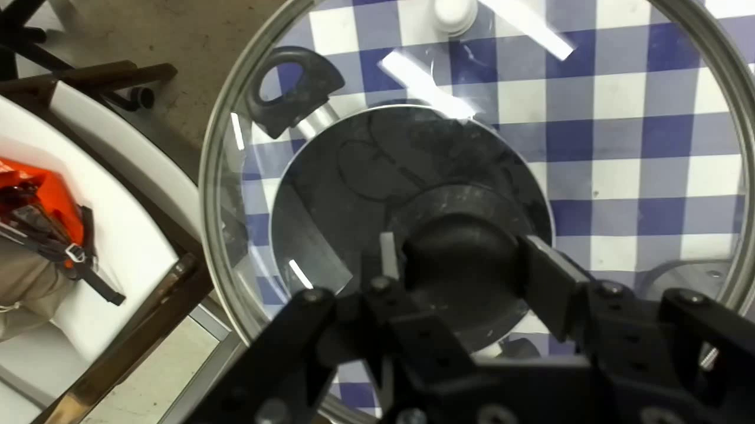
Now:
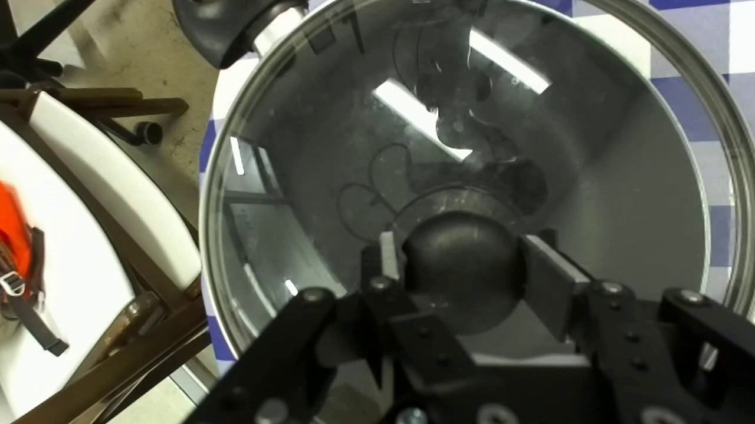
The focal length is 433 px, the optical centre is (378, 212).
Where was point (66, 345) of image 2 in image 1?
[123, 296]
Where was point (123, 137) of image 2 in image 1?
[121, 105]
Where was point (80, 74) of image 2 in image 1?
[63, 39]
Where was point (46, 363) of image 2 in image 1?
[110, 311]
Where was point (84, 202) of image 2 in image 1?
[121, 183]
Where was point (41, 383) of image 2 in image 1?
[103, 326]
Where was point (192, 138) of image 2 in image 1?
[183, 101]
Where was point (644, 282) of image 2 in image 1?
hidden
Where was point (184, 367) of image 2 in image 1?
[198, 304]
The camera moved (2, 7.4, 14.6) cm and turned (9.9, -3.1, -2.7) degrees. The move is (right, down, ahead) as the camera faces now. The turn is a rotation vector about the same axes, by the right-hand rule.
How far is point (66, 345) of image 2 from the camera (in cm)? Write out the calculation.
In image 1: (123, 296)
Lens distortion: small
With the camera's turn undone = (123, 296) rotated by (-9.9, 3.1, 2.7) degrees = (137, 361)
Shift in x = 137 − 66 = 71 px
Pixels from centre = 137 − 378 = -241 px
Depth = (focal length × move right − pixels from centre × move ahead) / shift = (433 × 2 − (-241) × 14.6) / 71 = (866 − (-3518.6)) / 71 = 4384.6 / 71 = 61.8 cm
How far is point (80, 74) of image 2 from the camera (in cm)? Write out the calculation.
In image 1: (63, 39)
Lens distortion: small
With the camera's turn undone = (63, 39) rotated by (-9.9, 3.1, 2.7) degrees = (119, 113)
Shift in x = 119 − 80 = 39 px
Pixels from centre = 119 − 378 = -259 px
Depth = (focal length × move right − pixels from centre × move ahead) / shift = (433 × 2 − (-259) × 14.6) / 39 = (866 − (-3781.4)) / 39 = 4647.4 / 39 = 119.2 cm
